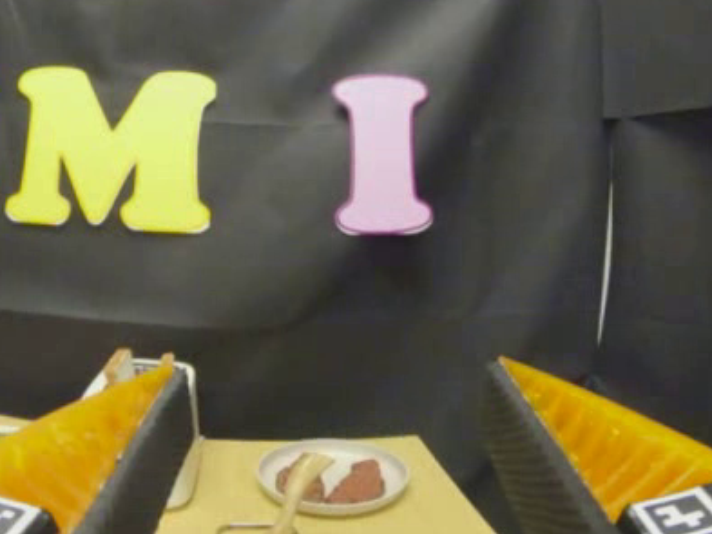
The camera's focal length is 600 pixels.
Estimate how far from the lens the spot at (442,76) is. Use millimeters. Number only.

992

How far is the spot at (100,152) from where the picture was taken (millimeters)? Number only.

913

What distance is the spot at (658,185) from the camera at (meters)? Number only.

0.955

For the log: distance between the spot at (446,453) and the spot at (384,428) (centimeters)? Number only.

14.8

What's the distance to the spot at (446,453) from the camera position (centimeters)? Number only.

109.2

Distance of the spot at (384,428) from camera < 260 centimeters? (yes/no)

Yes.

